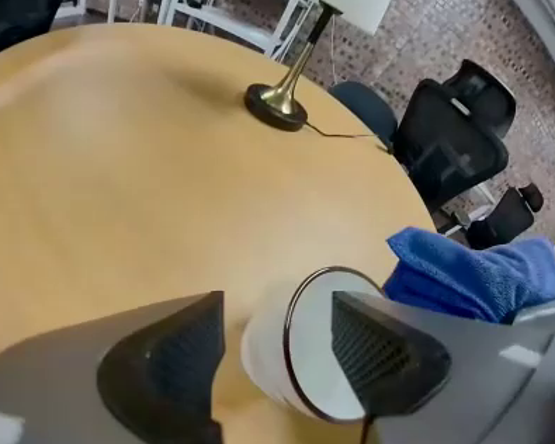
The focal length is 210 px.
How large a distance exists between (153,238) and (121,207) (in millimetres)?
44

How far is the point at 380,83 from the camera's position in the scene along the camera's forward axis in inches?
65.16

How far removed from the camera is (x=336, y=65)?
165.3 cm

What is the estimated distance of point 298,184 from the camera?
0.297 metres

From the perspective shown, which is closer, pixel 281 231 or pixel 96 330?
pixel 96 330

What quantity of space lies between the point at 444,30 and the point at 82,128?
100.06 inches

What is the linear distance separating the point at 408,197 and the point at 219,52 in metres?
0.607

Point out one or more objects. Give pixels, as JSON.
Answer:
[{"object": "mug", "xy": [262, 349]}]

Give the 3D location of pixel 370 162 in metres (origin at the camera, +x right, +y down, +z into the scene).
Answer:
(0.216, -0.135, 0.456)

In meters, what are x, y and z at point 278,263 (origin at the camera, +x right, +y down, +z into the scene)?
(0.001, 0.043, 0.219)

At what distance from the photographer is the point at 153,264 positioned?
0.163m

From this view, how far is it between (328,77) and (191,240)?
2188 millimetres

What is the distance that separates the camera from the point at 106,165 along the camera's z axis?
17.9cm

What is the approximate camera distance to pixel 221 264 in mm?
191

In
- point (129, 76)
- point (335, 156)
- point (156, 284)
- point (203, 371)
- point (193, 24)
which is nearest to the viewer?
point (203, 371)

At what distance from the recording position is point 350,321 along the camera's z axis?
82mm

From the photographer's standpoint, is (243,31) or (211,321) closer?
(211,321)

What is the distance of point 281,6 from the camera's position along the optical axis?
4.431 feet
